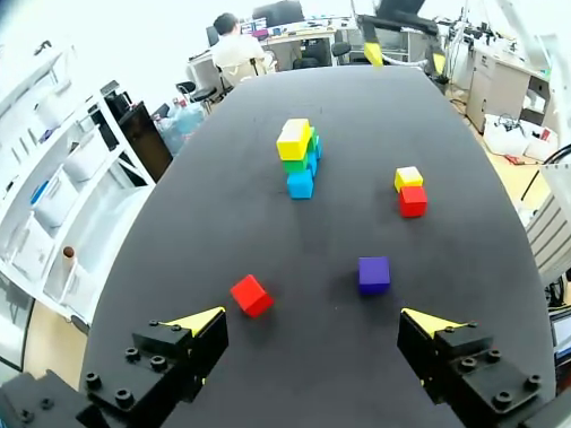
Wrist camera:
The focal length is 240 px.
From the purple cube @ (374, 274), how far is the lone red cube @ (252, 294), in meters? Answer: ~0.127 m
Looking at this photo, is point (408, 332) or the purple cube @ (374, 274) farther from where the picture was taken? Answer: the purple cube @ (374, 274)
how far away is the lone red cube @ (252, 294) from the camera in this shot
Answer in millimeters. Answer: ~237 mm
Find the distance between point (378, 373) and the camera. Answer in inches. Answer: ~7.0 in
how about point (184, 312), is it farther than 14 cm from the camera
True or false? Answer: true
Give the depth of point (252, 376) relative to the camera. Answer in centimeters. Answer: ~20.4 cm
